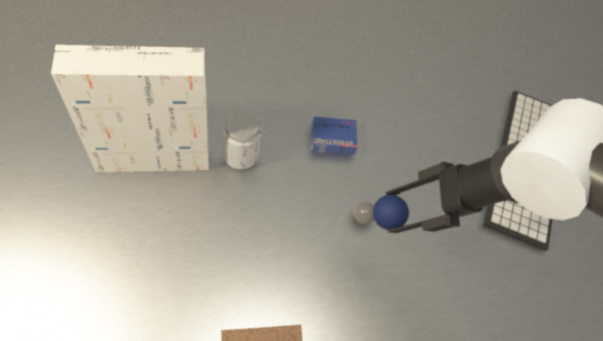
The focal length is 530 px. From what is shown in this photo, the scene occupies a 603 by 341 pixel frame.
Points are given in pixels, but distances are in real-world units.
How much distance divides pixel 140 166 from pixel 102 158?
0.067 meters

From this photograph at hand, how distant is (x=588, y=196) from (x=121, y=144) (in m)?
0.704

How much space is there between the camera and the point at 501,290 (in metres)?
0.972

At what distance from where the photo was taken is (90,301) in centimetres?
86.8

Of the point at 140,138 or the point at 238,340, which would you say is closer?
the point at 238,340

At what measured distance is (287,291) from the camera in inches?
36.19

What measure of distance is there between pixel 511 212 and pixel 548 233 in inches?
3.11

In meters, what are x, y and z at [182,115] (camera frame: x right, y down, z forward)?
(-0.189, -0.088, 0.834)

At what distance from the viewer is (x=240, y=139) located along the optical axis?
91.7cm

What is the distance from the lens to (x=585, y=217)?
1.070m

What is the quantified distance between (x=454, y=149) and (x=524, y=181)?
1.764 feet

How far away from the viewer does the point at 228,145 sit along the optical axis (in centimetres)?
94.9

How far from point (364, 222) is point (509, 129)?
0.414 metres

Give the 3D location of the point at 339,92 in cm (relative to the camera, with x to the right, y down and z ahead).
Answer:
(8.3, -16.8, 113.4)

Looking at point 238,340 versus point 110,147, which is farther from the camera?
point 110,147

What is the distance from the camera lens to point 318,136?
3.412 feet

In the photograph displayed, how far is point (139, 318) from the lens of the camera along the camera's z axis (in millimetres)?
866

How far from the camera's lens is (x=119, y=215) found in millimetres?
942

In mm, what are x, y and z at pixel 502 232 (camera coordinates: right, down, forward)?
(393, 121, 1021)

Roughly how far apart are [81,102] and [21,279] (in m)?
0.321
